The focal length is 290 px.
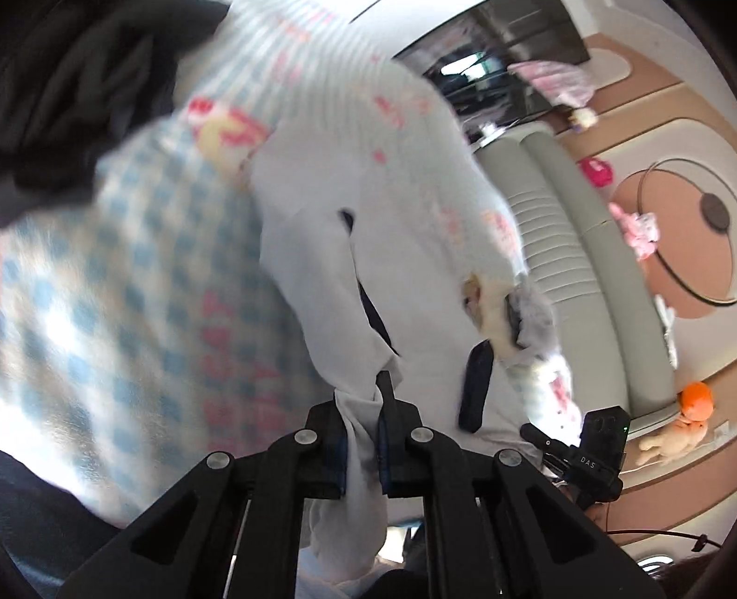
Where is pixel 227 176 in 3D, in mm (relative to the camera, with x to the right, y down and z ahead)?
(-126, -113, 222)

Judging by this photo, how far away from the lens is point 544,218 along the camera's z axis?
98.0 centimetres

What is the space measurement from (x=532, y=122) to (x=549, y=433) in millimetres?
1521

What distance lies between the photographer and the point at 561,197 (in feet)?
3.277

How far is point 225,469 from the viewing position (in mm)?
61

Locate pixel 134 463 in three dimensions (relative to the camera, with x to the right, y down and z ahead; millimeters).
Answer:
(-130, 91, 101)

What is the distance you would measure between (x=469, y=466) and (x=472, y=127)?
1.630m

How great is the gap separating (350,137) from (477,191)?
53.2cm

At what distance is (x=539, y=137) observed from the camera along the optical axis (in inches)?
45.35

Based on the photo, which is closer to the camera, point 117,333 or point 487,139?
point 117,333

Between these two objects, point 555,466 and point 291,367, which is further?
point 555,466

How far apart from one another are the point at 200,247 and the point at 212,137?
0.439 ft

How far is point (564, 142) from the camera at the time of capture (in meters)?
1.161

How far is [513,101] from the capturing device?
5.215 feet

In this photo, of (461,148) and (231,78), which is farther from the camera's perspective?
(461,148)

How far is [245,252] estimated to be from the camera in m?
0.211

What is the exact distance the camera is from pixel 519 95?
1.528 m

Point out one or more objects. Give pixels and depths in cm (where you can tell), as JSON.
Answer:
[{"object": "checked blue-and-cream blanket", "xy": [134, 286], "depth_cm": 12.9}, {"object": "dark garment", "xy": [74, 90]}]
